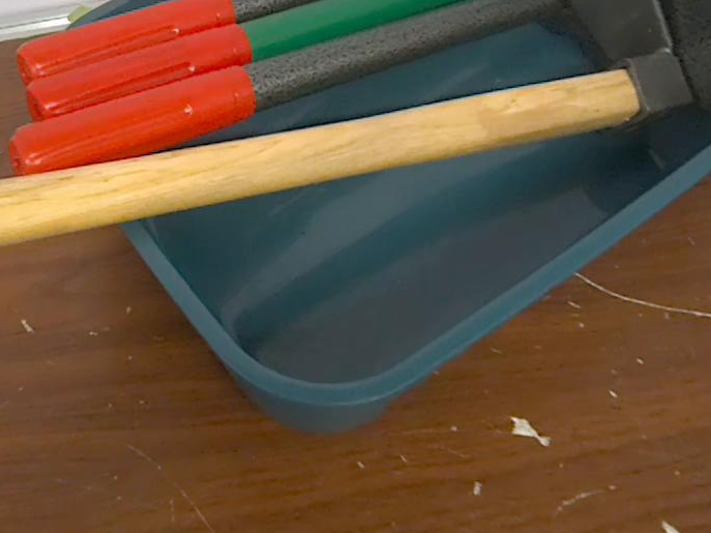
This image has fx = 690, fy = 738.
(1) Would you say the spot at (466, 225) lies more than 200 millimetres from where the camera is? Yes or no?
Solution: Yes
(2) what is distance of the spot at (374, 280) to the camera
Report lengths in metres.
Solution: Depth: 0.355 metres.
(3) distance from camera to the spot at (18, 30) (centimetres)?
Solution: About 43.8 centimetres.
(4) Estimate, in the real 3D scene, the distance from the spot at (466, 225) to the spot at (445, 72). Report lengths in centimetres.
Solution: I'd say 10.1 centimetres.
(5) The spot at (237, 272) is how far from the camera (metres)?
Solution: Looks like 0.348 metres.
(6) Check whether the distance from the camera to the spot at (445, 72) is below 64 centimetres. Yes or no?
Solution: Yes
